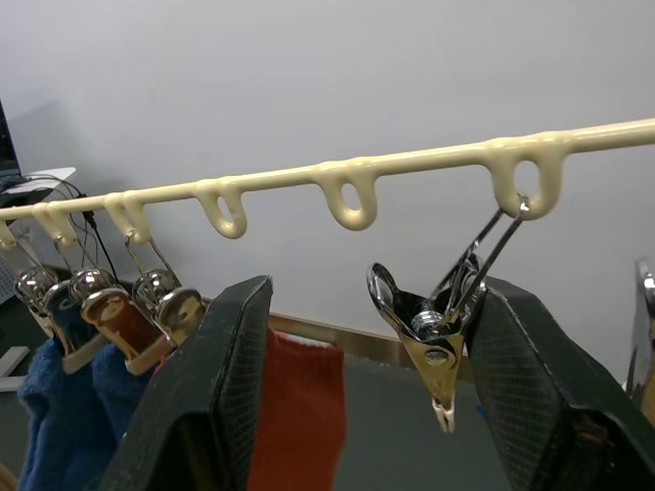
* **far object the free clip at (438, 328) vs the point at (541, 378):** the free clip at (438, 328)
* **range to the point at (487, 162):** 0.091 m
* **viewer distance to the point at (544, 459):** 0.065 m
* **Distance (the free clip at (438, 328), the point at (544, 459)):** 0.033 m
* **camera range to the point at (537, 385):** 0.065 m
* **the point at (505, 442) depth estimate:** 0.076 m
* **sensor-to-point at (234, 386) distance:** 0.067 m
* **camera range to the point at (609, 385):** 0.062 m
